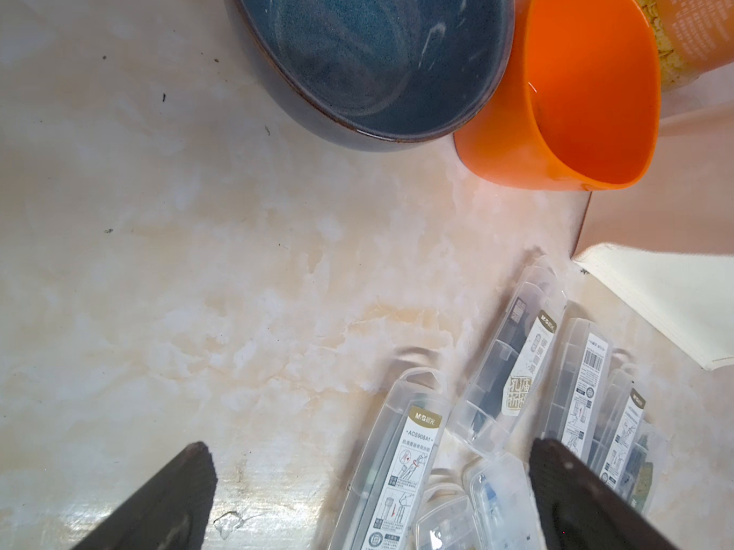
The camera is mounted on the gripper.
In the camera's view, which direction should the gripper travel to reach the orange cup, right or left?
right
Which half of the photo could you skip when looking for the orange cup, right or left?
left
